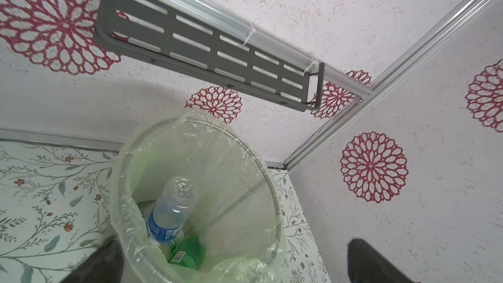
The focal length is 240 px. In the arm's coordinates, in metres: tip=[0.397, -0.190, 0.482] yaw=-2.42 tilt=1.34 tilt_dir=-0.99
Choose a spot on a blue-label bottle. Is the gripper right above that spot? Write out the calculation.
Blue-label bottle: at (171, 212)
Going straight down, the gripper lands: below the picture
Offset right in the picture: about 0.062 m
Offset up in the picture: about 0.178 m
Picture right, in the arm's axes = (cos(yaw), sin(yaw)) = (cos(-2.42), sin(-2.42)) = (-0.751, -0.661)
Picture up, in the arm's axes = (-sin(yaw), cos(yaw)) = (0.661, -0.751)
Move = offset right * picture right + offset up * picture up = 0.062 * (-0.751, -0.661) + 0.178 * (0.661, -0.751) = (0.071, -0.175) m
Target = tip + move = (0.397, -0.190) + (0.071, -0.175) = (0.468, -0.365) m
Length of the move = sqrt(0.071^2 + (-0.175)^2) = 0.189 m
Lined up (within 0.02 m)? 0.189 >= 0.02, so no
